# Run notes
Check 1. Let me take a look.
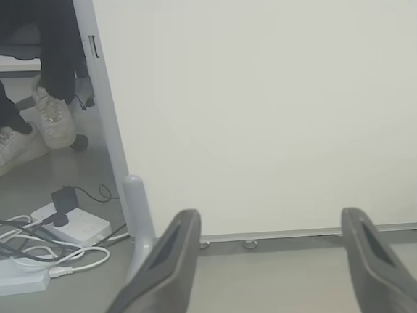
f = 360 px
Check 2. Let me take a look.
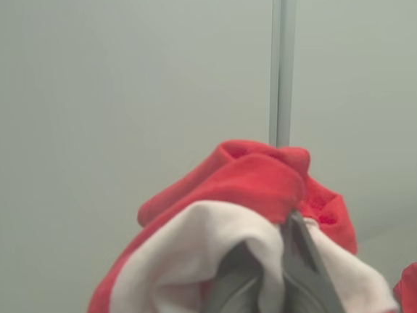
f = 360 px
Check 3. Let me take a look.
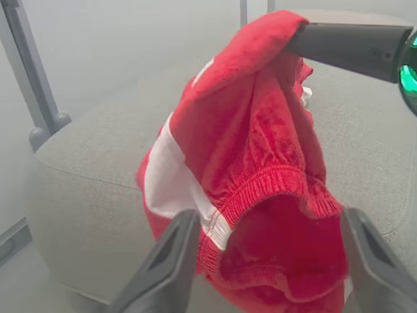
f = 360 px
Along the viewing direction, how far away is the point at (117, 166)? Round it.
47 cm

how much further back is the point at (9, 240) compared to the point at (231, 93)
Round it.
65 cm

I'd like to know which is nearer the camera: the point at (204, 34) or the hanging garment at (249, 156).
the hanging garment at (249, 156)

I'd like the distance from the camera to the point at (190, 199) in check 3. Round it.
20 cm

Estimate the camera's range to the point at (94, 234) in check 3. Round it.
48 cm

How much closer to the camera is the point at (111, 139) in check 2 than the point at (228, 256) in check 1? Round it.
17 cm

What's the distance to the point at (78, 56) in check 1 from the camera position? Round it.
125 cm

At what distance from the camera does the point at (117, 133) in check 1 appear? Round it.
69 cm

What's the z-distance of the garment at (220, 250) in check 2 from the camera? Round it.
8 cm

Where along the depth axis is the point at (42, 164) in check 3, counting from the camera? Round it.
52 cm

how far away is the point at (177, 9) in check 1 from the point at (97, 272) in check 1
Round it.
59 cm

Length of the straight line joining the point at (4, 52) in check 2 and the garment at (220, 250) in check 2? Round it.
60 cm

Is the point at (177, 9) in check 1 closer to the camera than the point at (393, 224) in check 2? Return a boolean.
true

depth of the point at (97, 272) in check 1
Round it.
85 cm

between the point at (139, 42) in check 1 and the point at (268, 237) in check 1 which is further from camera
the point at (268, 237) in check 1

